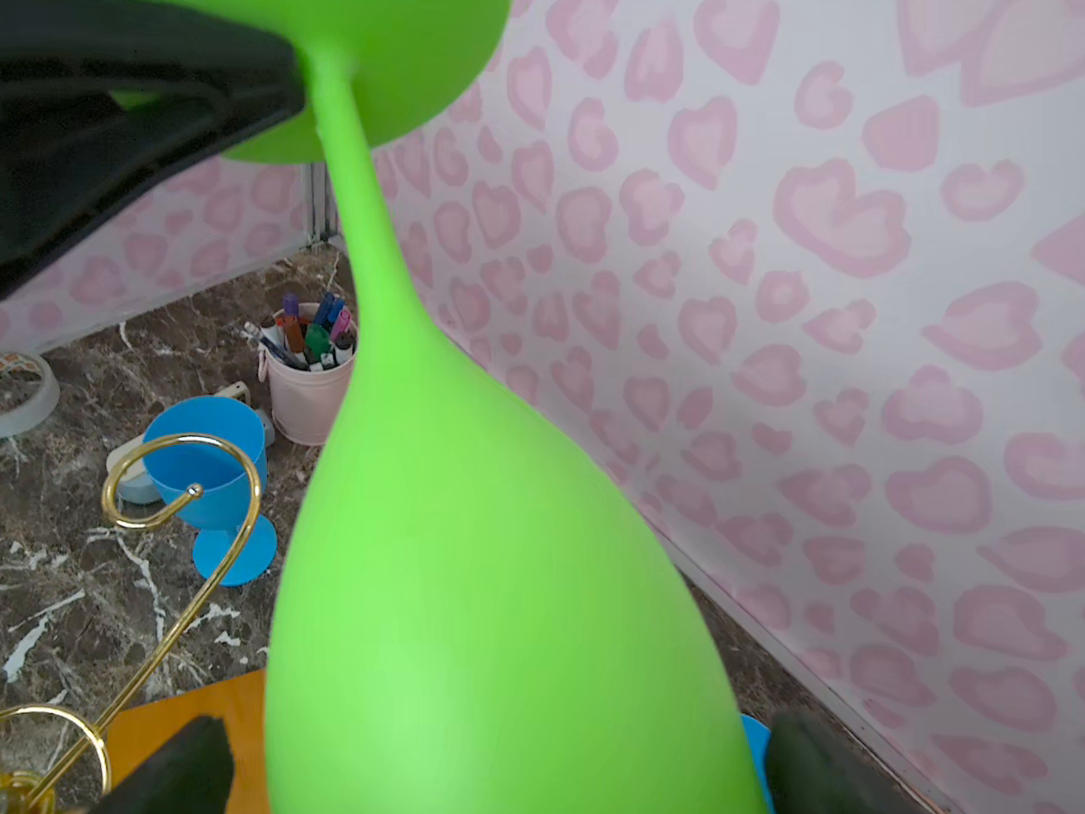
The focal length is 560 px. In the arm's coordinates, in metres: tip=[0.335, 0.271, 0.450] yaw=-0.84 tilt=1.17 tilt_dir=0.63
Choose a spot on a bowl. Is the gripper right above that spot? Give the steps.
Bowl: at (480, 617)
Where the gripper would land: (497, 744)
Offset right in the image ≈ -0.010 m
Offset up in the image ≈ 0.005 m
Image right, in the arm's axes = (cos(yaw), sin(yaw)) = (cos(-0.84), sin(-0.84)) = (0.667, -0.745)
Image up, in the arm's axes = (-sin(yaw), cos(yaw)) = (0.745, 0.667)
Move = offset right × image right + offset up × image up = -0.010 × (0.667, -0.745) + 0.005 × (0.745, 0.667) = (-0.003, 0.011) m
Goal = tip + move = (0.335, 0.271) + (-0.003, 0.011) = (0.332, 0.282) m
Length of the move = √((-0.003)² + 0.011²) = 0.011 m
Lined up (within 0.02 m)? 0.011 < 0.02, so yes
